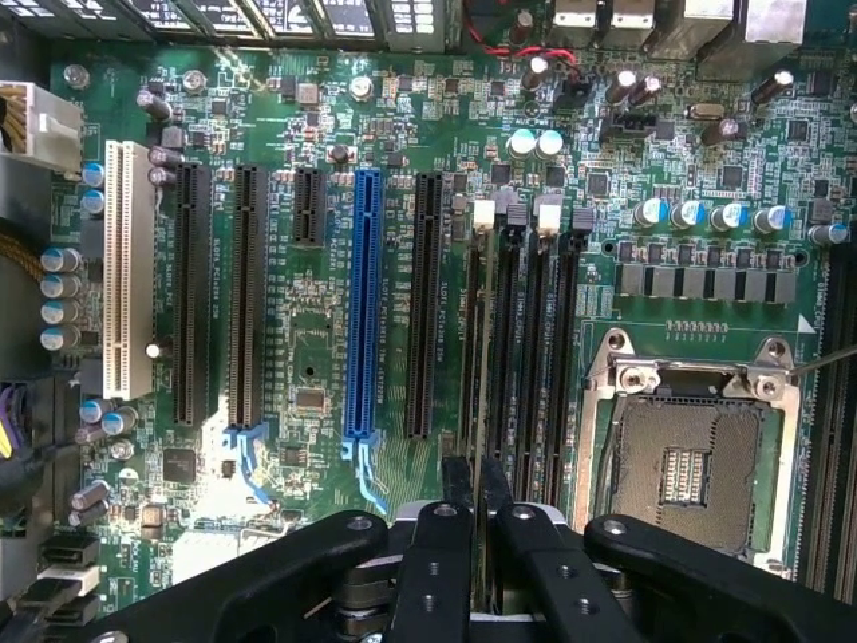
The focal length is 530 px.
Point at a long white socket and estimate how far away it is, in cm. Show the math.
Position in the image: (125, 268)
Edges: (129, 141), (129, 399)
Size in the image = 399 − 141 = 258 px
Real size ≈ 8.4 cm
Depth = focal length × real size ÷ size in the image = 530 × 8.4 ÷ 258 = 17.3 cm
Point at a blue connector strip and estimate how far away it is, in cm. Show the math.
Position in the image: (359, 308)
Edges: (361, 170), (364, 497)
Size in the image = √((364 − 361)² + (497 − 170)²) = 327 px
Real size ≈ 10.8 cm
Depth = focal length × real size ÷ size in the image = 530 × 10.8 ÷ 327 = 17.5 cm
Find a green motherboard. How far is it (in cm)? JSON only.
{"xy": [315, 342], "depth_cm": 18.7}
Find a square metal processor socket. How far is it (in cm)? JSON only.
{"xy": [690, 462], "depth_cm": 18.5}
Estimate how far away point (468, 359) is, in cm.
18.4
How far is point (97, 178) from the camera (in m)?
0.18
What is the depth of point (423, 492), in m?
0.19
